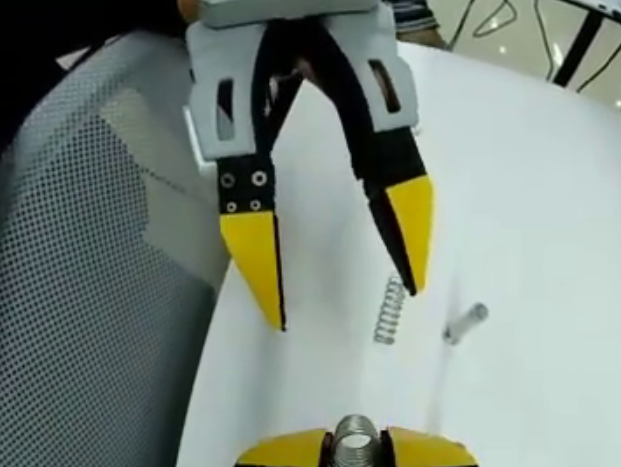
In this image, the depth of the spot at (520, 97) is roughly 40.6 cm.
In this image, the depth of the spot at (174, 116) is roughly 26.8 cm.
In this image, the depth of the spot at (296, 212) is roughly 32.1 cm.
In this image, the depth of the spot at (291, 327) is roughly 26.9 cm.
